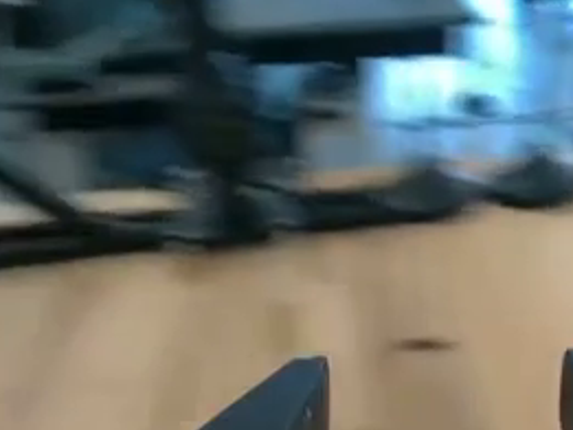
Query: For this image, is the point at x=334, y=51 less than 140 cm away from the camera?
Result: yes
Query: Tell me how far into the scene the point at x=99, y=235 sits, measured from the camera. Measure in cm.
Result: 76.3 cm
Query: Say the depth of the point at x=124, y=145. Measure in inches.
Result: 47.8 in
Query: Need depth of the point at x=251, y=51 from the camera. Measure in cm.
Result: 108.2 cm
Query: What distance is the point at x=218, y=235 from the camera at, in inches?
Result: 29.0 in
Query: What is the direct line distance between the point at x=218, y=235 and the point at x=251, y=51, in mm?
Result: 433 mm
